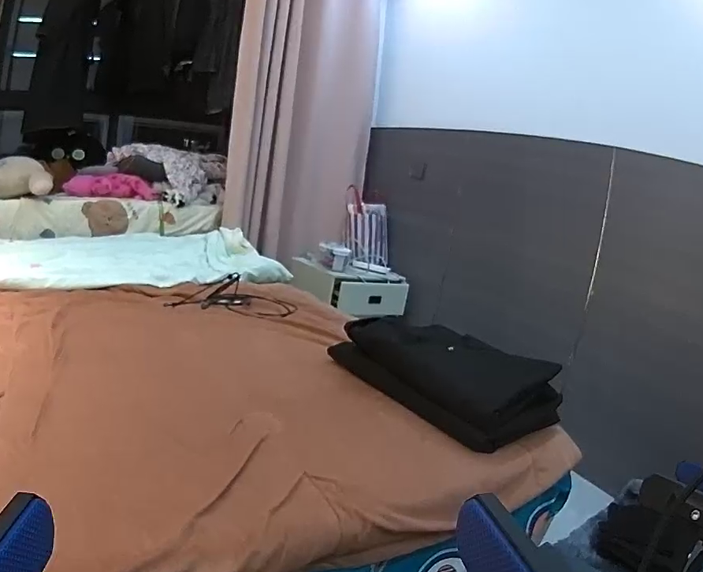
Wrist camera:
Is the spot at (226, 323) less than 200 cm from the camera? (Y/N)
Y
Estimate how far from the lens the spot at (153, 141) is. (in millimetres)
2404 mm
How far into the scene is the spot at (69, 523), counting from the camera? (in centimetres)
35.5 cm
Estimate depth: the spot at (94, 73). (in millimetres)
2036 mm
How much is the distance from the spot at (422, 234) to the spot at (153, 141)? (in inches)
58.8 in
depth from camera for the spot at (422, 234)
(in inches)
87.1 in
